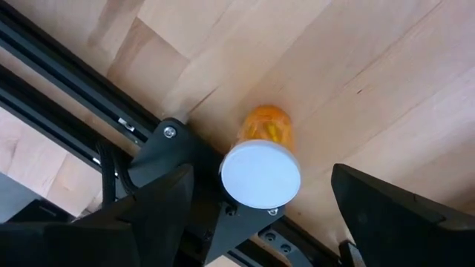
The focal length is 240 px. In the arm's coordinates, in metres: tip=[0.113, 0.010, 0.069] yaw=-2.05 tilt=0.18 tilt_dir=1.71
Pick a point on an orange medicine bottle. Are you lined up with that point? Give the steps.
Orange medicine bottle: at (261, 159)
Spot straight below the gripper: (264, 153)
Error right in the picture ~ -0.001 m
Error up in the picture ~ -0.004 m
Picture right, in the arm's axes = (cos(yaw), sin(yaw)) = (cos(-2.05), sin(-2.05)) = (-0.461, -0.887)
Picture up, in the arm's axes = (-sin(yaw), cos(yaw)) = (0.887, -0.461)
Move = error right * picture right + error up * picture up = -0.001 * (-0.461, -0.887) + (-0.004) * (0.887, -0.461) = (-0.003, 0.003) m
New position = tip + move = (0.113, 0.010) + (-0.003, 0.003) = (0.110, 0.013) m
Length of the move = sqrt((-0.003)**2 + 0.003**2) = 0.004 m
Lined up (within 0.02 m)? 0.004 < 0.02, so yes
